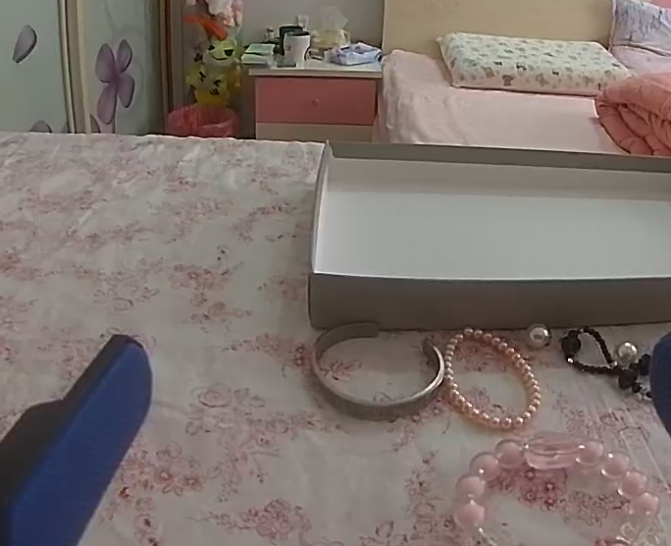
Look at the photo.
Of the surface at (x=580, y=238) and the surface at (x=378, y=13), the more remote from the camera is the surface at (x=378, y=13).
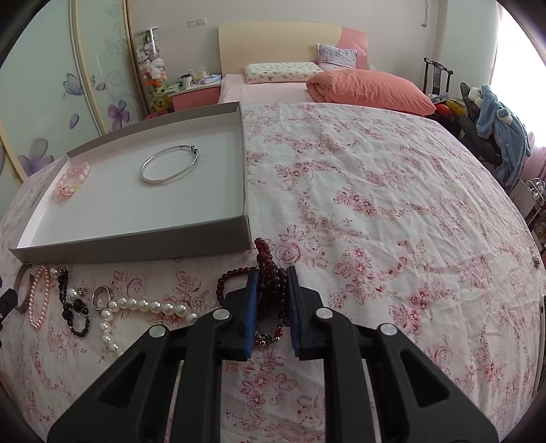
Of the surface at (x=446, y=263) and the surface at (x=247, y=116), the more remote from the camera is the surface at (x=247, y=116).
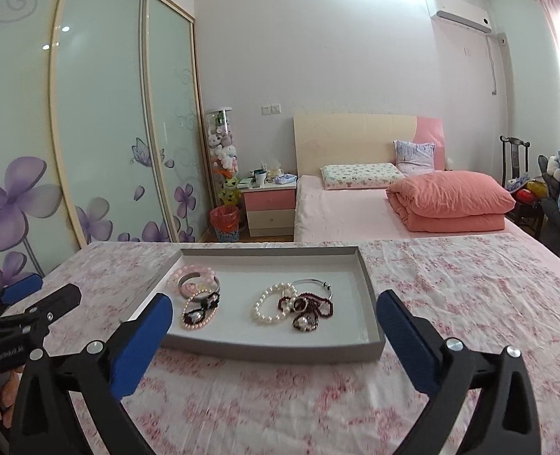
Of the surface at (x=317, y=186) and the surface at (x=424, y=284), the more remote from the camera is the surface at (x=317, y=186).
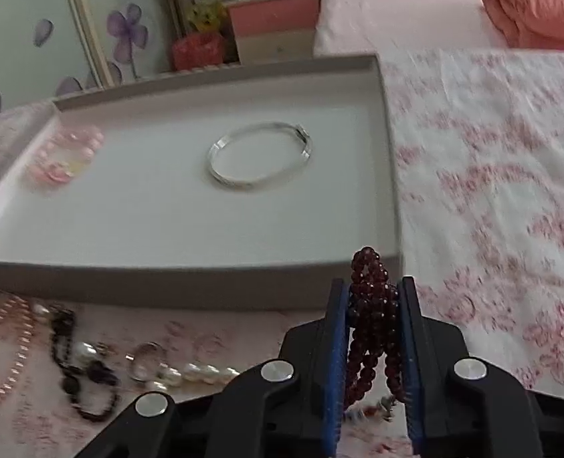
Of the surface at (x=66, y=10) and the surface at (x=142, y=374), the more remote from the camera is the surface at (x=66, y=10).
